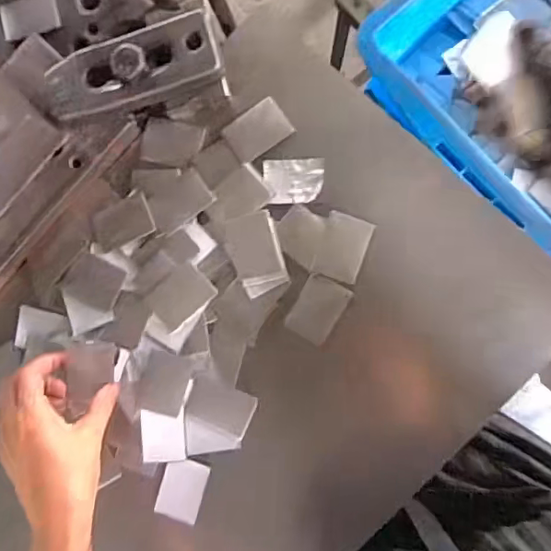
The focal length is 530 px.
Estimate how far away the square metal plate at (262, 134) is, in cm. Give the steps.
Opposite edges: (231, 150), (283, 112)
True span ≈ 5.0 cm
Apparent span = √((283 - 231)² + (150 - 112)²) = 64 px
Depth = focal length · true span / apparent span = 530 · 5.0 / 64 = 41.4 cm
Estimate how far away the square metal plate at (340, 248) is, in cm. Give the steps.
Opposite edges: (353, 216), (331, 279)
True span ≈ 5.1 cm
Apparent span = √((353 - 331)² + (279 - 216)²) = 67 px
Depth = focal length · true span / apparent span = 530 · 5.1 / 67 = 40.3 cm
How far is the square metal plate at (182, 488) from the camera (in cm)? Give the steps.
Opposite edges: (190, 459), (172, 519)
True span ≈ 4.9 cm
Apparent span = √((190 - 172)² + (519 - 459)²) = 63 px
Depth = focal length · true span / apparent span = 530 · 4.9 / 63 = 41.2 cm
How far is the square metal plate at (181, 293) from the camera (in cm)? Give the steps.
Opposite edges: (156, 317), (204, 275)
True span ≈ 4.9 cm
Apparent span = √((204 - 156)² + (317 - 275)²) = 64 px
Depth = focal length · true span / apparent span = 530 · 4.9 / 64 = 40.6 cm
